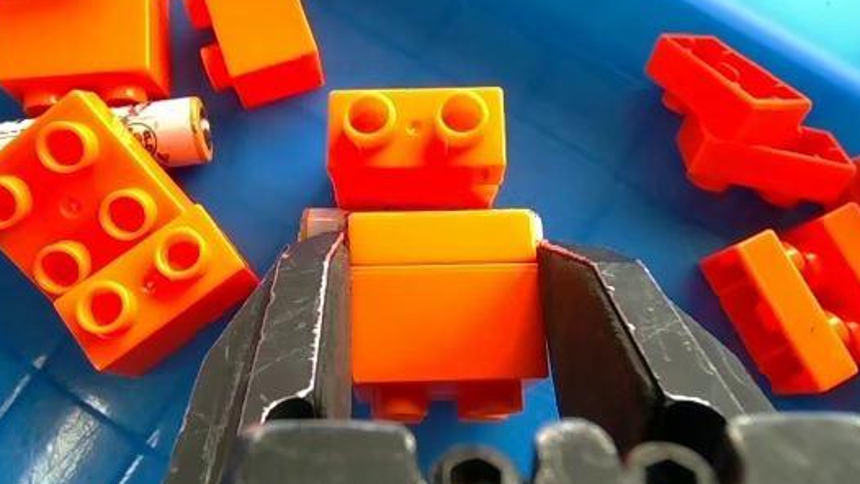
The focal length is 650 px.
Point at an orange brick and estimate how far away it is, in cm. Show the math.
Pixel: (179, 280)
Edges: (82, 348), (231, 245)
Size in pixels = sqrt((231 - 82)^2 + (348 - 245)^2) = 181 px
Actual size ≈ 3.1 cm
Distance = focal length * actual size / size in pixels = 650 * 3.1 / 181 = 11.1 cm
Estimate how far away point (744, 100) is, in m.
0.126
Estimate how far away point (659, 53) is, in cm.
14.3
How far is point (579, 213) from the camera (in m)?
0.145
